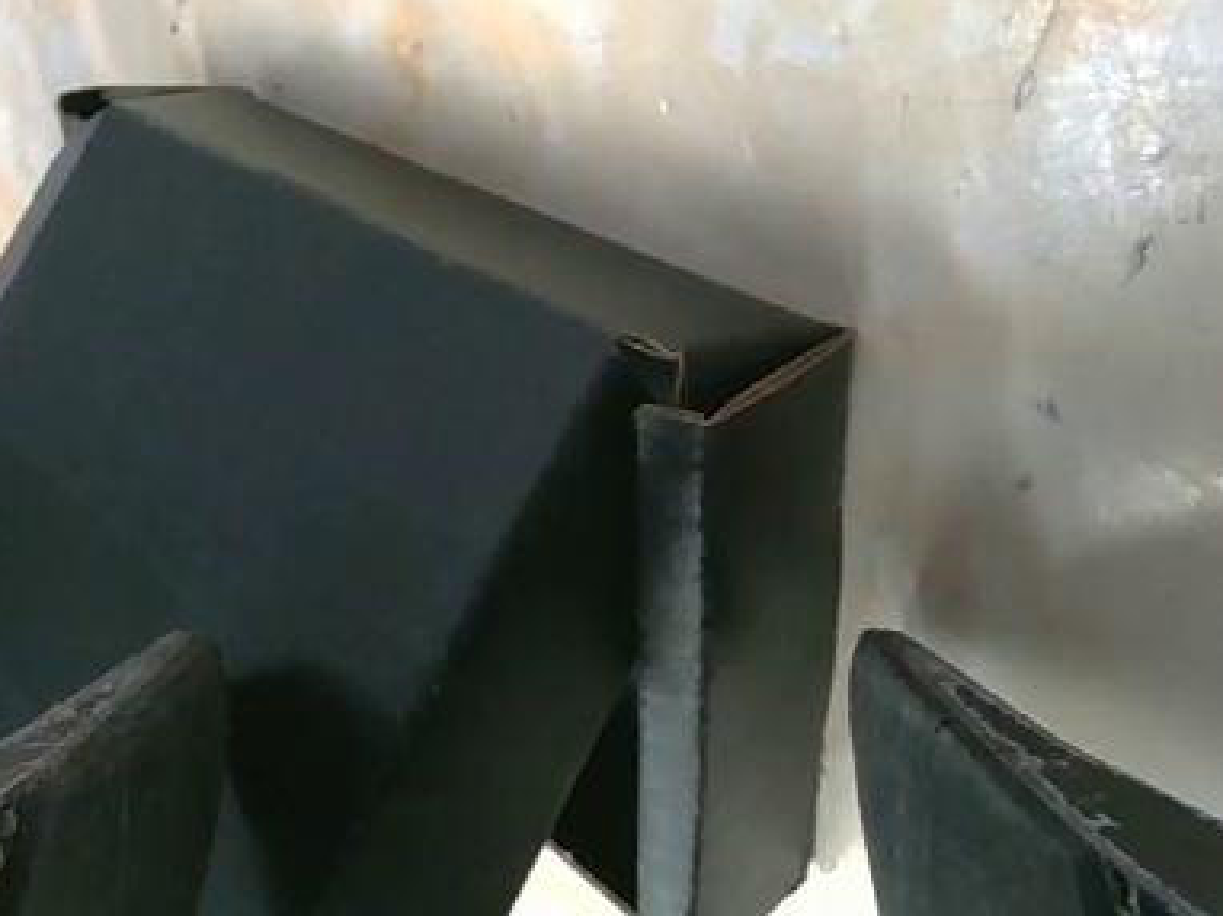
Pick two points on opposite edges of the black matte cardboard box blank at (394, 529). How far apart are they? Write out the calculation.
Physical size: about 8.4 cm
Edge pixels: (257, 876), (521, 209)
Apparent size = sqrt((521 - 257)^2 + (876 - 209)^2) = 717 px
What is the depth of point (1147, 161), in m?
0.113
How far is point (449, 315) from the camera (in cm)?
15.2
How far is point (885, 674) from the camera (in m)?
0.135
